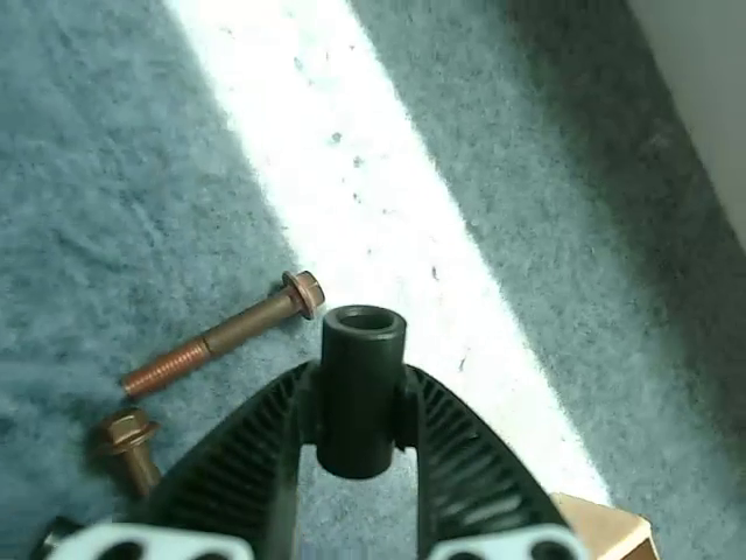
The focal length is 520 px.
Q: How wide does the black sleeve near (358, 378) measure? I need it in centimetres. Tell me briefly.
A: The black sleeve near (358, 378) has a width of 1.8 cm.
